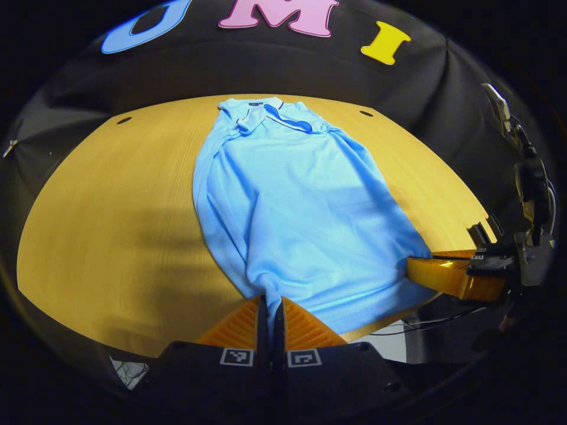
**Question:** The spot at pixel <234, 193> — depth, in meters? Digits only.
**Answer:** 0.209

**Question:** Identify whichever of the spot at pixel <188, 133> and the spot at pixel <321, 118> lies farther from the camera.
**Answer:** spot at pixel <321, 118>

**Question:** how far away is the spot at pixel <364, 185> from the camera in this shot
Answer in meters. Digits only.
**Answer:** 0.250

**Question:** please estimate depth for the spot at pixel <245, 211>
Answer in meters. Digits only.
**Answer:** 0.193

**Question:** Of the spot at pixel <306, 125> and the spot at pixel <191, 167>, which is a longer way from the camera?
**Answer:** spot at pixel <306, 125>

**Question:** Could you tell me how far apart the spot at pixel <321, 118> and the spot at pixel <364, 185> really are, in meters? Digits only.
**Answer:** 0.243

